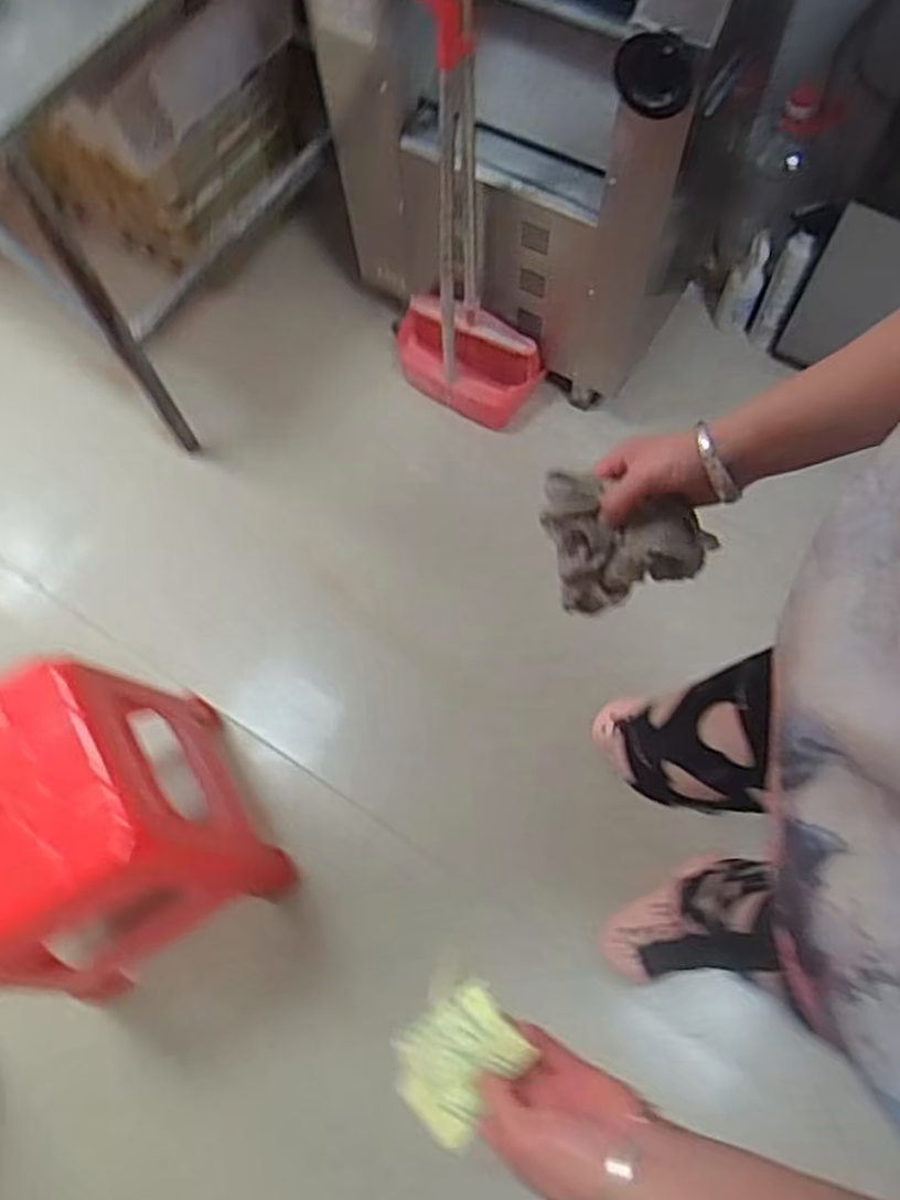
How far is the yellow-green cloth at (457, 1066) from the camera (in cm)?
52.4
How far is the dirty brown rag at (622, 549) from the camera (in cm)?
61.7
